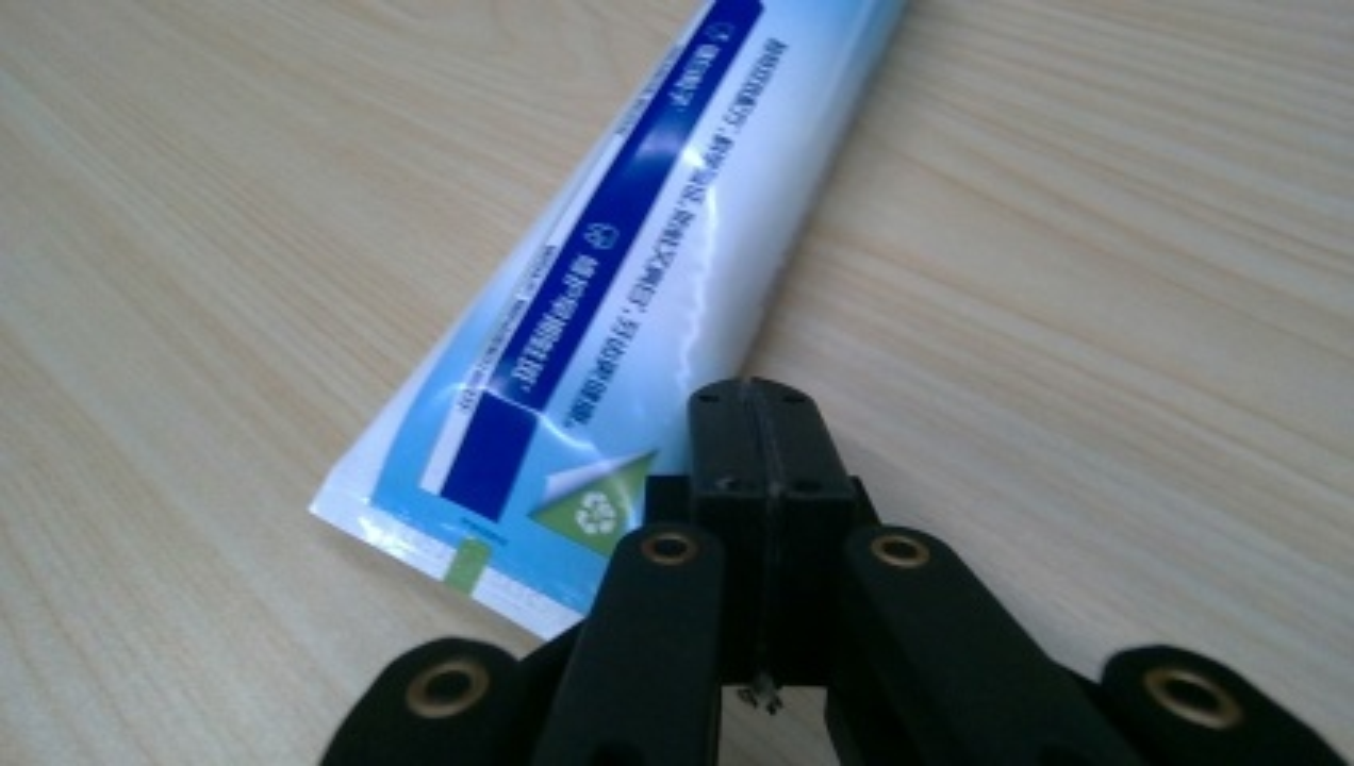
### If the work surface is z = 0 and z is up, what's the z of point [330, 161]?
0.0cm.

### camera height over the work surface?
10.9cm.

